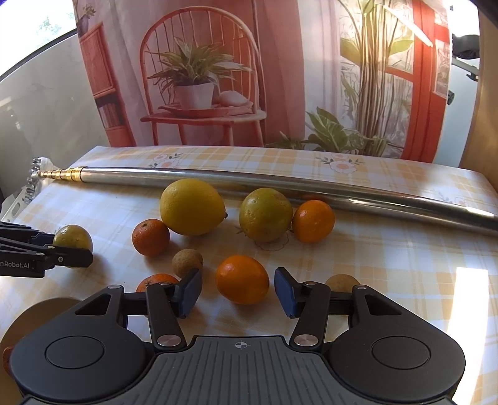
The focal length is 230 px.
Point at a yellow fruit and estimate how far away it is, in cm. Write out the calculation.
Location: (190, 206)
Opposite edges: (172, 183), (208, 231)
Apparent size = sqrt((208 - 172)^2 + (231 - 183)^2) = 60 px
Real size: about 5.7 cm
Distance from the camera = focal length * real size / apparent size = 230 * 5.7 / 60 = 21.9 cm
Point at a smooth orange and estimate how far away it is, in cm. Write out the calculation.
Location: (242, 280)
Opposite edges: (215, 279), (268, 279)
Apparent size = 268 - 215 = 53 px
Real size: about 3.8 cm
Distance from the camera = focal length * real size / apparent size = 230 * 3.8 / 53 = 16.5 cm
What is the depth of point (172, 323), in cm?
6.6
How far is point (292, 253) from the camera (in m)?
0.20
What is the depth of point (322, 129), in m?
0.58
